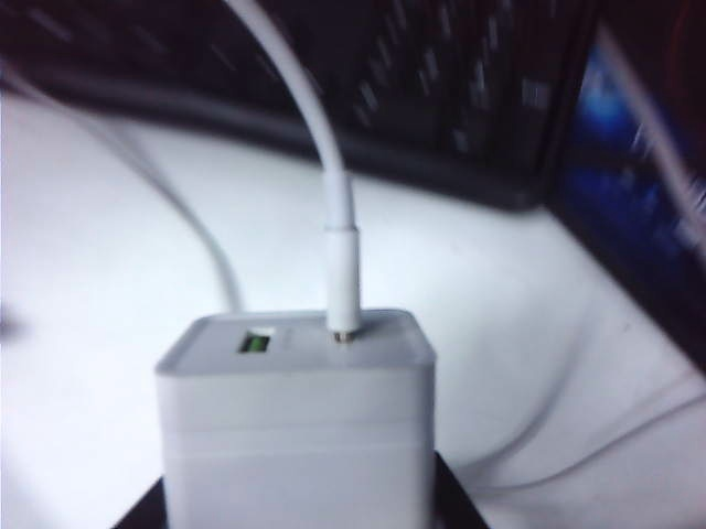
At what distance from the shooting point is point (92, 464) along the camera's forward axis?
20.5 cm

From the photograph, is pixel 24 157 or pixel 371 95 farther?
pixel 24 157

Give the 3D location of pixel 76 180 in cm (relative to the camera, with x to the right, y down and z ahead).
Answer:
(-12.7, -3.7, 22.7)

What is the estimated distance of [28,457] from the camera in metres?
0.207

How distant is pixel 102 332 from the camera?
0.703 ft

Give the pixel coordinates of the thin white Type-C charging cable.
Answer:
(344,270)

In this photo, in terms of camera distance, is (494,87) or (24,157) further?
(24,157)

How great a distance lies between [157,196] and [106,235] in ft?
0.091

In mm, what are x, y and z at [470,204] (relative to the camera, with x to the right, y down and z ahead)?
(48, -25, 217)

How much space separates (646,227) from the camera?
0.685 feet

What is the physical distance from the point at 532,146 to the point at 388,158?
0.176 ft

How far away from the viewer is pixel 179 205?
0.223 meters

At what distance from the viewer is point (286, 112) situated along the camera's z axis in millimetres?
196

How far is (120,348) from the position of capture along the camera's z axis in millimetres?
213

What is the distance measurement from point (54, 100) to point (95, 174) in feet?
0.120

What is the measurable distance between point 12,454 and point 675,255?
0.286 meters

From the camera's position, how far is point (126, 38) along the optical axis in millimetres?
207
